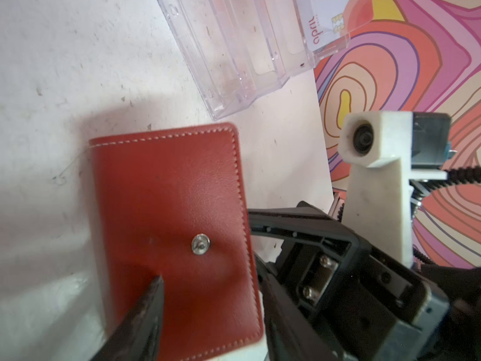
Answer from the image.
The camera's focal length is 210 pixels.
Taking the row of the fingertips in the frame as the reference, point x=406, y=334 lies below it.
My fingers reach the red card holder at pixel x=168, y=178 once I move 1.9 cm to the left, 4.2 cm up and 2.0 cm forward.
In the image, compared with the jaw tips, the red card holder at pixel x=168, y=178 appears higher.
